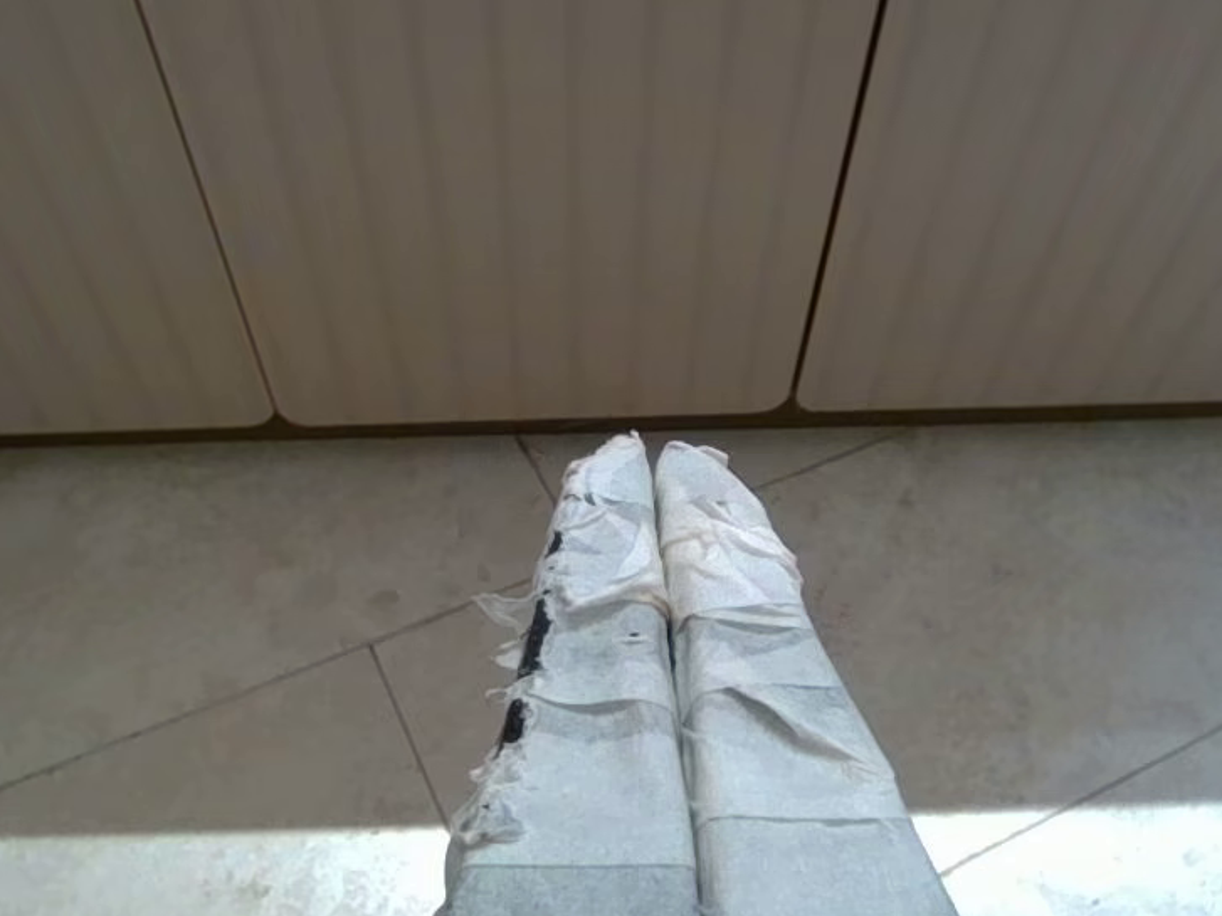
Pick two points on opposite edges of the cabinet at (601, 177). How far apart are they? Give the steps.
Real size ≈ 41.8 cm
Opposite edges: (200, 177), (834, 177)
Size in pixels = 834 - 200 = 634 px
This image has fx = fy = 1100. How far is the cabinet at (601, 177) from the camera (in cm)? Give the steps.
Depth = focal length · real size / size in pixels = 1100 · 41.8 / 634 = 72.5 cm
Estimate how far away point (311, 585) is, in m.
0.895
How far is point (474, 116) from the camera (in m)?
0.682
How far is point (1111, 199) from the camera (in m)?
0.749
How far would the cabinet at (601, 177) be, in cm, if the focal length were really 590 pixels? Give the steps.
Depth = focal length · real size / size in pixels = 590 · 41.8 / 634 = 38.9 cm
